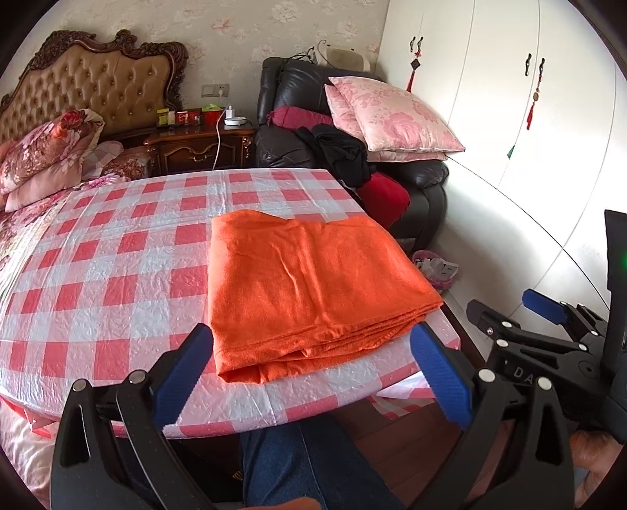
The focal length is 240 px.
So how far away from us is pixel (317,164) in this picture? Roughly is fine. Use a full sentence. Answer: The camera is separated from pixel (317,164) by 894mm.
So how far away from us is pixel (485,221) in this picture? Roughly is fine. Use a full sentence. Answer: The camera is separated from pixel (485,221) by 889mm.
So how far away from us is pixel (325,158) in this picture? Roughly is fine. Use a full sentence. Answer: The camera is separated from pixel (325,158) by 890mm.
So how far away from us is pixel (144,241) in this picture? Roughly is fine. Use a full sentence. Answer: The camera is separated from pixel (144,241) by 349mm.
